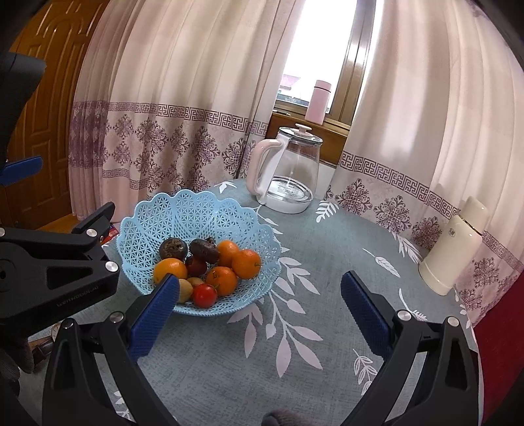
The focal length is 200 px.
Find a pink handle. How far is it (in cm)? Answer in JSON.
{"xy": [257, 153], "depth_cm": 40.2}
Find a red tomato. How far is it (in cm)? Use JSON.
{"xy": [204, 295], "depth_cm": 20.2}
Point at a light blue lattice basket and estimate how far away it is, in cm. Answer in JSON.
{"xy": [188, 216], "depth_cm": 32.0}
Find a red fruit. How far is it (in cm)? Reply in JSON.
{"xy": [197, 266], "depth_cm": 24.3}
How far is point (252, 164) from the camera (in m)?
0.417
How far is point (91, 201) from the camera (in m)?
1.079
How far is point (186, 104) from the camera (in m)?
0.631
